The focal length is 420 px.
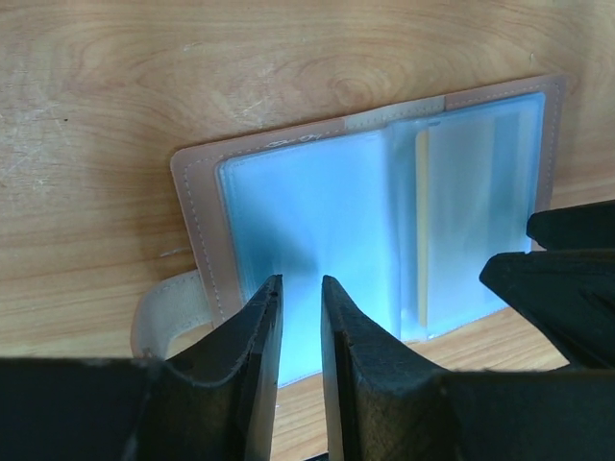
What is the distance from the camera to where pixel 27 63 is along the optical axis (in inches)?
4.24

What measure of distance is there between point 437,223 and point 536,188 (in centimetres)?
5.5

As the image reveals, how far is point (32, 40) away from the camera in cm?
10.7

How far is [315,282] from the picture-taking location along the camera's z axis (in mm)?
159

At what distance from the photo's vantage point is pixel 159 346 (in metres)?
0.144

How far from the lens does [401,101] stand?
0.153 meters

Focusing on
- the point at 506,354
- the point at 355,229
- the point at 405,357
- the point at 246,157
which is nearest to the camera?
the point at 405,357

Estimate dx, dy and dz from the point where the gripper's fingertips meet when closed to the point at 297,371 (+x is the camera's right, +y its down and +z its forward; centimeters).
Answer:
(-0.2, 4.0, 2.5)

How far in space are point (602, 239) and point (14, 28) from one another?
0.209m

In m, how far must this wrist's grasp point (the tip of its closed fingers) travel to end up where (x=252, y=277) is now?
0.017

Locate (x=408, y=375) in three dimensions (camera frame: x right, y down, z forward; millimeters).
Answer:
(17, 24, 69)

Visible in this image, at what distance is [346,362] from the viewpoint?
0.076 m

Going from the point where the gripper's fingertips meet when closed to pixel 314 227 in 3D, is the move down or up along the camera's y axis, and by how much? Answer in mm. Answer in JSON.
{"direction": "up", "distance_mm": 20}

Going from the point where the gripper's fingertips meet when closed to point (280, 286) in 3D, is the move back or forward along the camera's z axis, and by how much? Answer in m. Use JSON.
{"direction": "back", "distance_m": 0.020}

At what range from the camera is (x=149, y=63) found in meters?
0.118

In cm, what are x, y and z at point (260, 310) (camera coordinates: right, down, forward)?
(-1.2, 2.1, 10.6)

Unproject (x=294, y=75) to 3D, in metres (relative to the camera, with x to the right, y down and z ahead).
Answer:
(-0.004, -0.050, 0.135)

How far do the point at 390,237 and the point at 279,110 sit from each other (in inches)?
2.58

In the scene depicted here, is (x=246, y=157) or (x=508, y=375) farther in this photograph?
(x=246, y=157)

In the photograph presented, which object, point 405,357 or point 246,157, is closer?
point 405,357

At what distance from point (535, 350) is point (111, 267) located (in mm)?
227

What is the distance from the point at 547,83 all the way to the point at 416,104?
0.219 ft

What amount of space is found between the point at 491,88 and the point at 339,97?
66 millimetres

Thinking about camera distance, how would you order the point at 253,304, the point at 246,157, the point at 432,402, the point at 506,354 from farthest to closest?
the point at 506,354
the point at 246,157
the point at 253,304
the point at 432,402

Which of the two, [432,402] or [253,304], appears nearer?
[432,402]

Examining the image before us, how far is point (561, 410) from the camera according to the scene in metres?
0.031

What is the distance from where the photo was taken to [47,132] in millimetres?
114
